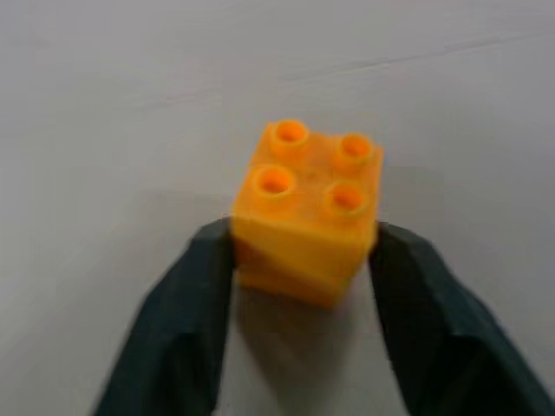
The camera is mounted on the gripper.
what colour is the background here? The background is a plain light grey.
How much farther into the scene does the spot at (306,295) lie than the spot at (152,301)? 2.8 cm
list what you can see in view studded toy brick, two gripper fingers, plain surface
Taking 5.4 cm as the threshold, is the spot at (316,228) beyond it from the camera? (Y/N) Y
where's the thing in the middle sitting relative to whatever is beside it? between the two gripper fingers
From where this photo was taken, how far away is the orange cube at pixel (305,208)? 8.3 cm
